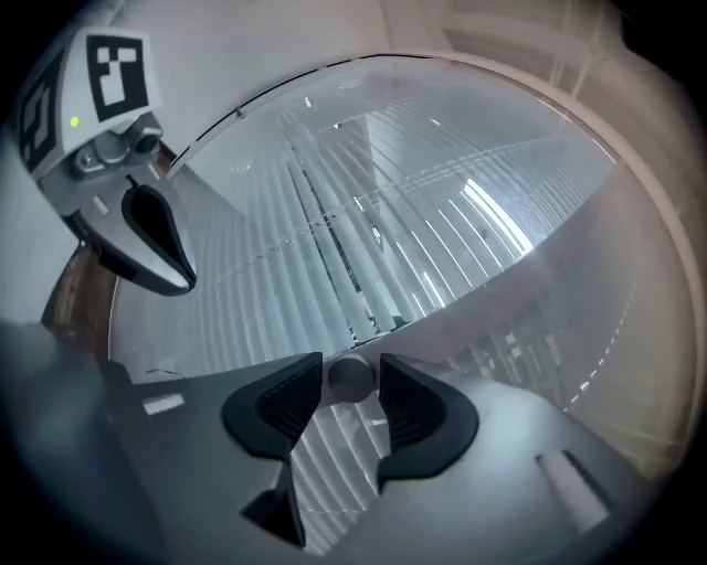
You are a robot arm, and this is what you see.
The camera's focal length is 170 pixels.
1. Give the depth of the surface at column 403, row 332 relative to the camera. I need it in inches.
4.4
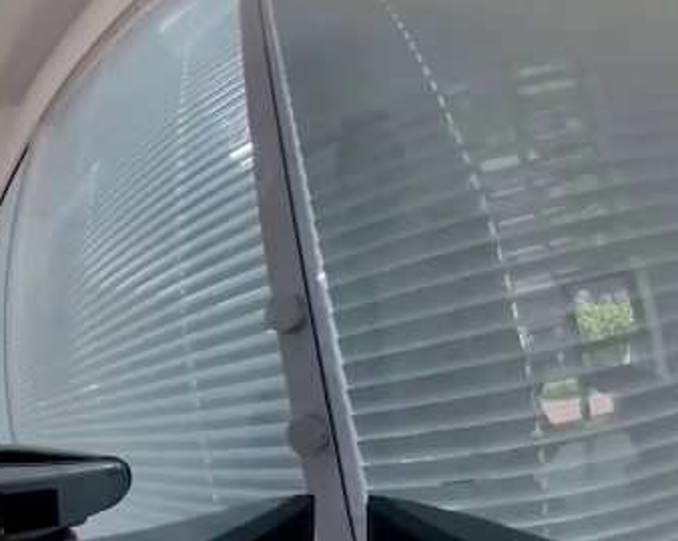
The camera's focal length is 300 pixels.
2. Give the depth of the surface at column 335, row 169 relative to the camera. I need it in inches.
10.4
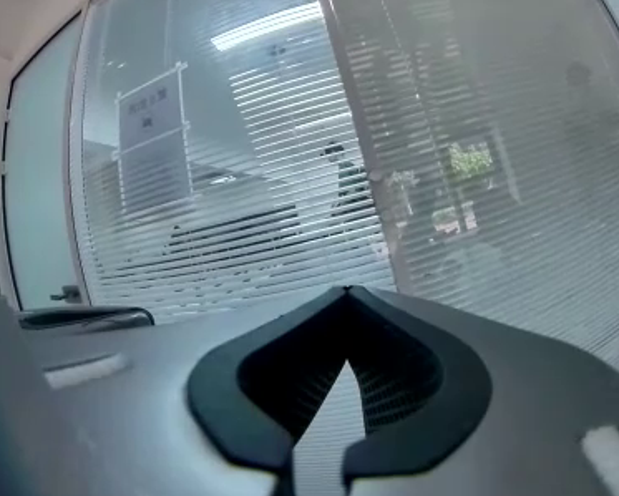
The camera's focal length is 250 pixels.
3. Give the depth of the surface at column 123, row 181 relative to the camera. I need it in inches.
25.8
